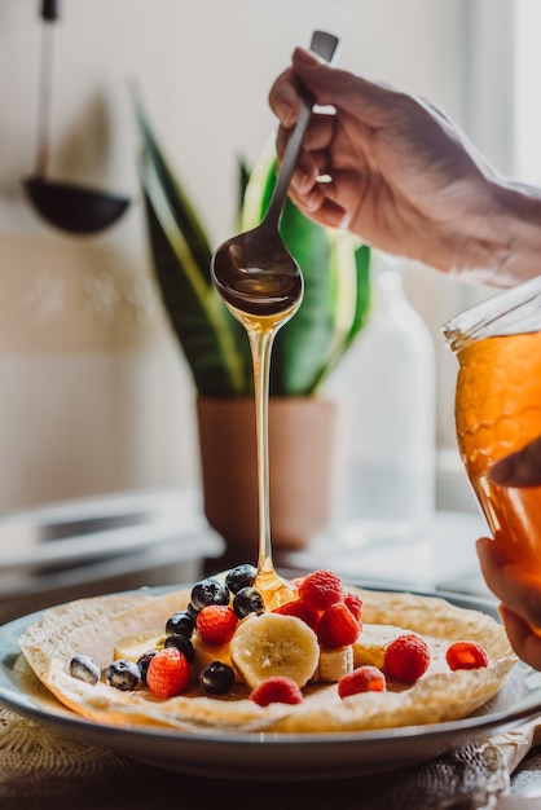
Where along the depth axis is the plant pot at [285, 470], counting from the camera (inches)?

47.4in

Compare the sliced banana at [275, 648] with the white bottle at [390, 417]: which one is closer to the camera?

the sliced banana

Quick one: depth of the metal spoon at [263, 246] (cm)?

85.7cm

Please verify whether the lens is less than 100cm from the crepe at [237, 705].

yep

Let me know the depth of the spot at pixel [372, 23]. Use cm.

159.9cm

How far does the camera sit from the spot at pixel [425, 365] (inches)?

53.0in

